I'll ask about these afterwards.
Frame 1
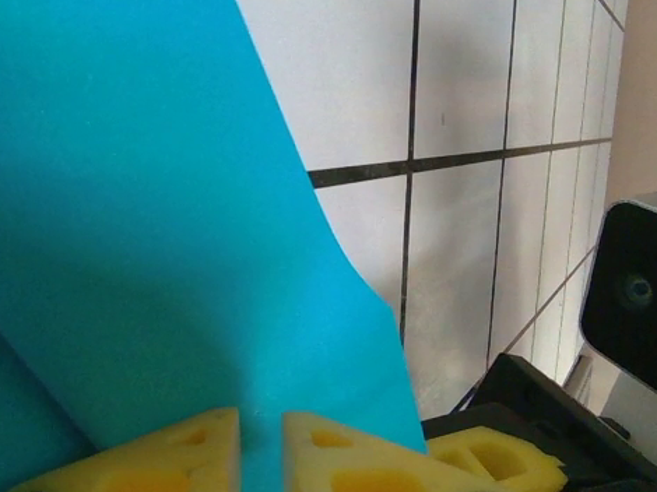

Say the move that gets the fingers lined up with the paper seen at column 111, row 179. I'd say 0.7 in left and 1.9 in up.
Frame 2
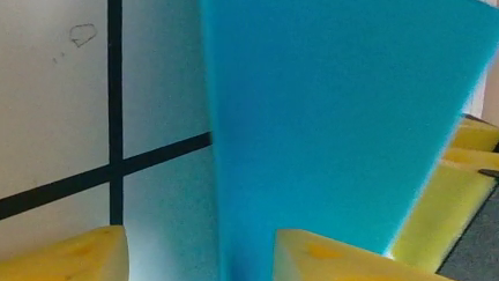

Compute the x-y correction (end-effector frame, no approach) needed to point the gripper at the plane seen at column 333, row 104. The offset is 1.3 in right and 0.7 in up.
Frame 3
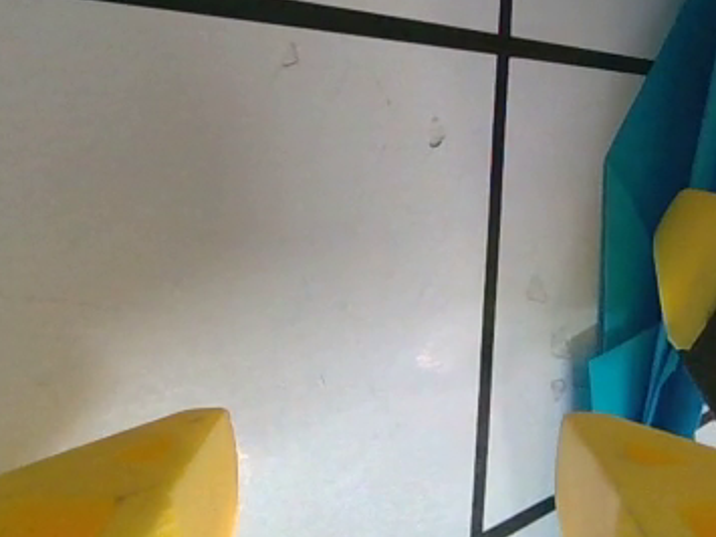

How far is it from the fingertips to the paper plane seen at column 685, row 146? About 5.4 in.
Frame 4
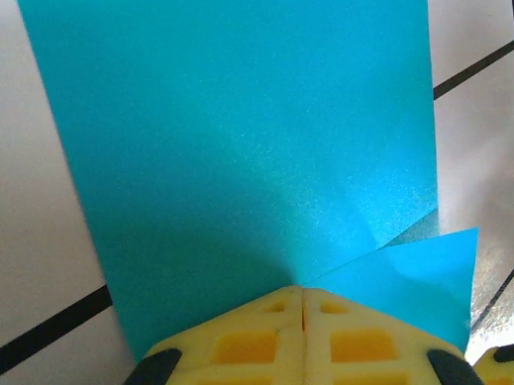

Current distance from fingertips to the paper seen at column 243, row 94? 2.0 in, roughly.
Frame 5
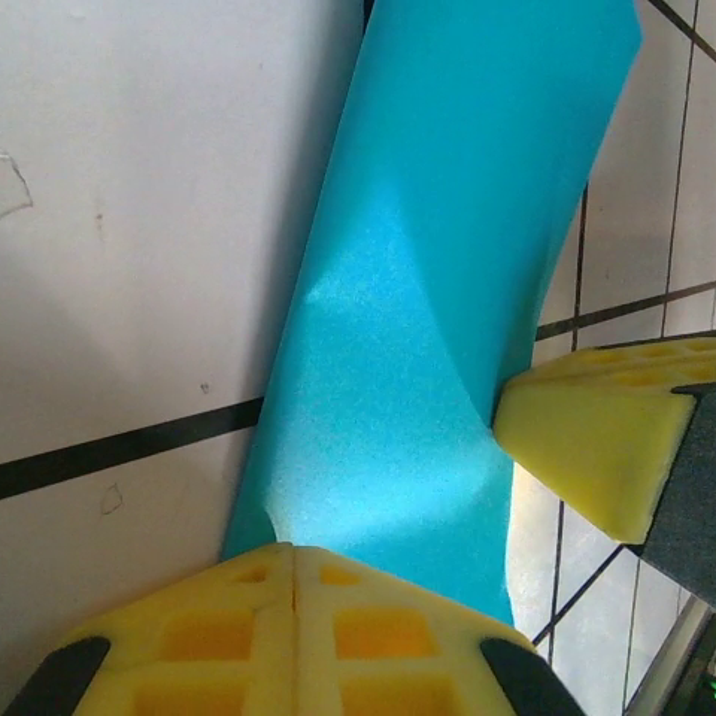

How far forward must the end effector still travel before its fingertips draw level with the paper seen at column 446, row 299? The paper seen at column 446, row 299: 1.7 in.
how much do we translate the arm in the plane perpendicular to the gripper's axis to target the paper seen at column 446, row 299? Shift 1.3 in right and 1.2 in up.
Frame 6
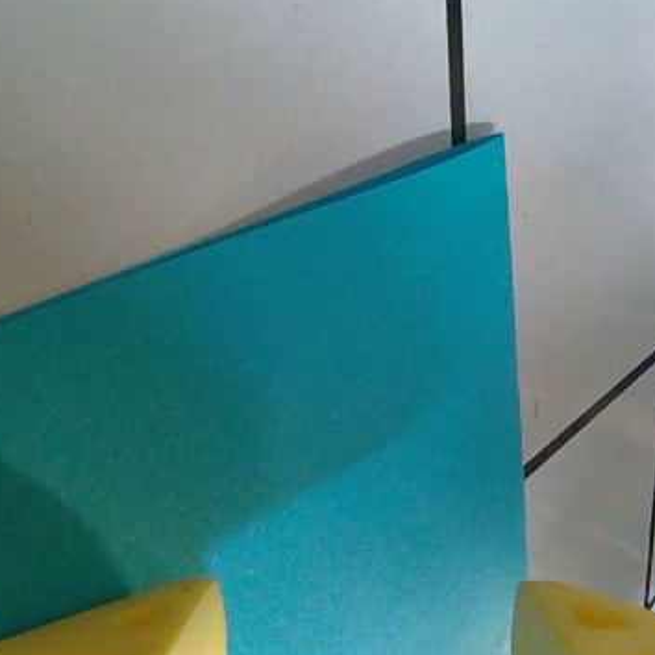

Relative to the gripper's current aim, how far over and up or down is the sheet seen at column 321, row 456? About 0.2 in left and 0.4 in up.
